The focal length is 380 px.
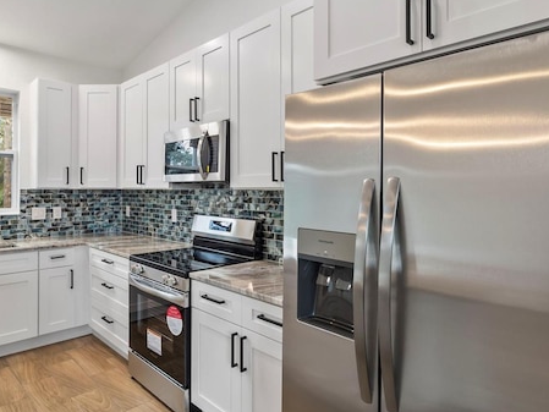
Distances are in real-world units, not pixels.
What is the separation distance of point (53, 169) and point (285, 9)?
8.80 feet

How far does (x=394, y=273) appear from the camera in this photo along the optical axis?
1.16 meters

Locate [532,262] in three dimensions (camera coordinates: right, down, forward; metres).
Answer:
(0.62, 0.14, 0.97)

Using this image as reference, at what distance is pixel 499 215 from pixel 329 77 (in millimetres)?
835

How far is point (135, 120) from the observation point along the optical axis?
334cm

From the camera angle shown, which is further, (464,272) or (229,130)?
(229,130)

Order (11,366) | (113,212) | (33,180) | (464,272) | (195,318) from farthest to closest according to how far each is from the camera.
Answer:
(113,212)
(33,180)
(11,366)
(195,318)
(464,272)

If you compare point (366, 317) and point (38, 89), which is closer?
point (366, 317)

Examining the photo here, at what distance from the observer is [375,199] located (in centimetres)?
122

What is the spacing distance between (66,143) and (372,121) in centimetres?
328

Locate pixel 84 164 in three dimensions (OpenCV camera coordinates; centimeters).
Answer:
(-187, -41, 361)

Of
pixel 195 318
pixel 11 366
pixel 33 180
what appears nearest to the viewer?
pixel 195 318

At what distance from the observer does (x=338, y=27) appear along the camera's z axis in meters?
1.49

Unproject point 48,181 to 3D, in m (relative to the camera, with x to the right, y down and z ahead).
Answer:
(-2.14, -0.23, 3.44)

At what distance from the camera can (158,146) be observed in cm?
307

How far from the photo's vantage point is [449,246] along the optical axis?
1085 mm

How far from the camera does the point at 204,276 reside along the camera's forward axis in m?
2.07

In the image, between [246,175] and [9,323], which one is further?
[9,323]

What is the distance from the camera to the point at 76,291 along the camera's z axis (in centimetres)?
336

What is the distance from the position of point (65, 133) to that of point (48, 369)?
2115 mm

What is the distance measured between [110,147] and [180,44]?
1174mm

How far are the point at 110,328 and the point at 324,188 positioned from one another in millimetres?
2530

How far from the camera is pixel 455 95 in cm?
109
